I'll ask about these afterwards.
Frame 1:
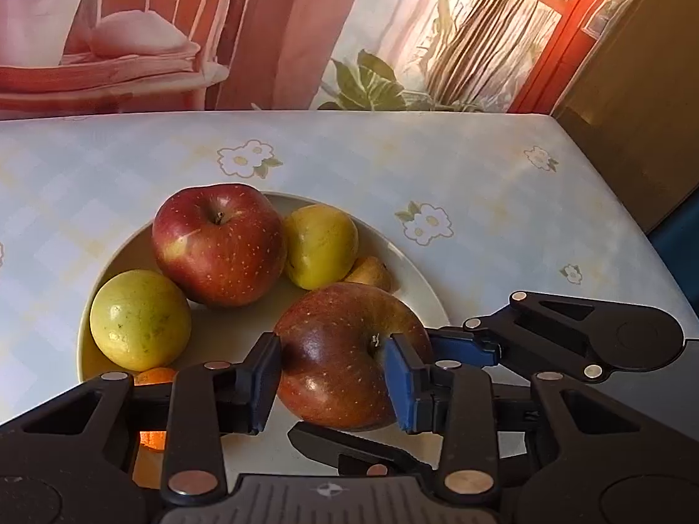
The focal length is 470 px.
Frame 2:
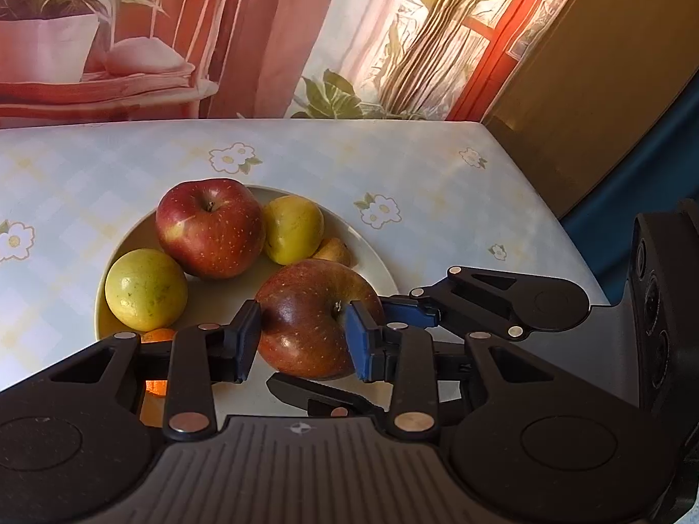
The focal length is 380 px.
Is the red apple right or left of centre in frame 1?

left

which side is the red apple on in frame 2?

left

